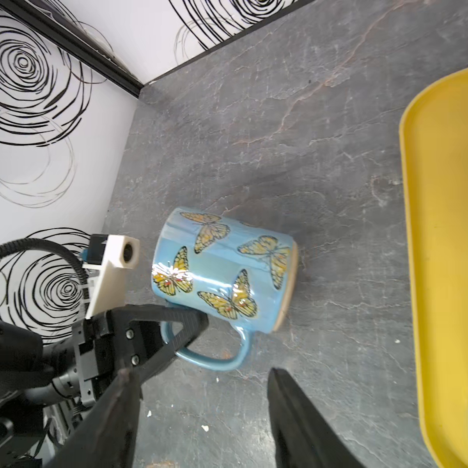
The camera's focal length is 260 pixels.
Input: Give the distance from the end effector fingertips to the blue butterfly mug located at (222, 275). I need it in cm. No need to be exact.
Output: About 10 cm.
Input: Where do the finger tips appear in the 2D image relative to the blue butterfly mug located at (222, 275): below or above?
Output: Below.
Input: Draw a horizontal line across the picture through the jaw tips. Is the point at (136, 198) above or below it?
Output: Above.
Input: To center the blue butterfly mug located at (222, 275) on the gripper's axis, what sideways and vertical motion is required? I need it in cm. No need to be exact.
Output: Right by 2 cm, down by 3 cm.
